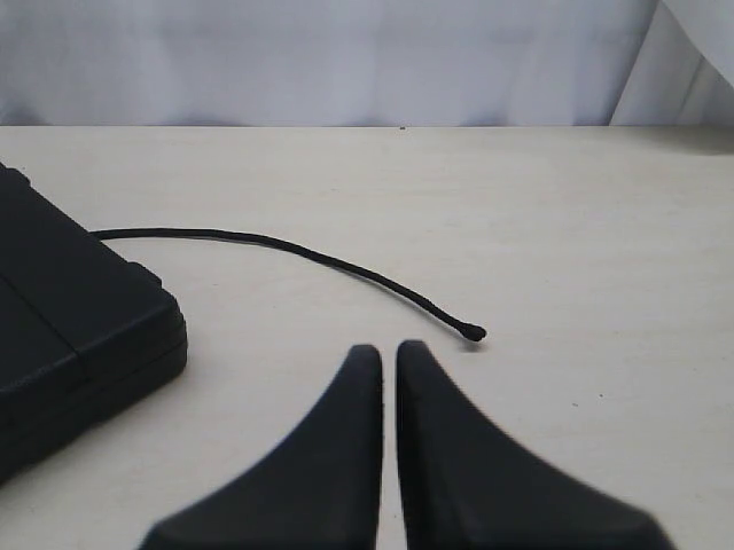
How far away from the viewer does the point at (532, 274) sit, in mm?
About 454 millimeters.
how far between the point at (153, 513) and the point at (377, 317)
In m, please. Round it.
About 0.19 meters.
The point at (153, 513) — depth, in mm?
About 276 millimeters.
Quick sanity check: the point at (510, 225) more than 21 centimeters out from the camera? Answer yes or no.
Yes.
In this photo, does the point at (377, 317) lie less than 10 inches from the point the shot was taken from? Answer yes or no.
No.
